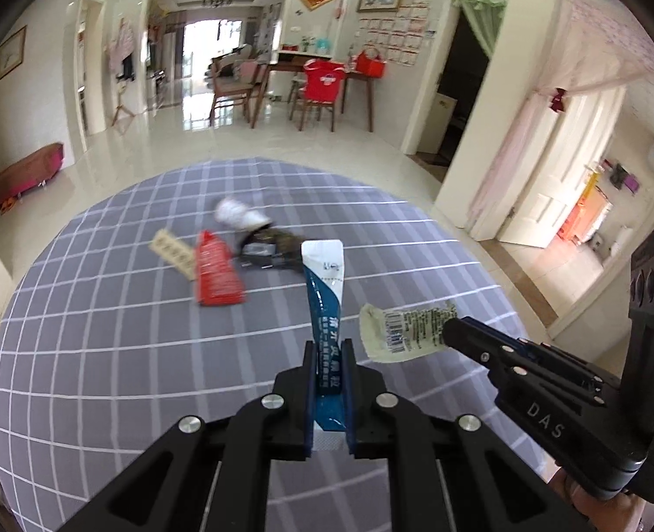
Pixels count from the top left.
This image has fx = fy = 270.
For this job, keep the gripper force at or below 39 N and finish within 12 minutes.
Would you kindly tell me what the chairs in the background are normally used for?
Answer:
They are normally used for sitting on.
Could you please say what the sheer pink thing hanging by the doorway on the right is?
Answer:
A curtain
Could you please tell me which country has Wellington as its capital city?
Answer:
New Zealand
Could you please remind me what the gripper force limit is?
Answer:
39 N
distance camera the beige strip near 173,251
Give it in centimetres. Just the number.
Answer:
21.0
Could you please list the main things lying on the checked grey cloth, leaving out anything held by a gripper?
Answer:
Red packet, dark packet, beige strip, white object
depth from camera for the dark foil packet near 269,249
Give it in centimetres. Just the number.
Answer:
21.7
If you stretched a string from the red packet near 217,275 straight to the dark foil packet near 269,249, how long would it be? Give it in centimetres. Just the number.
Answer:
4.9
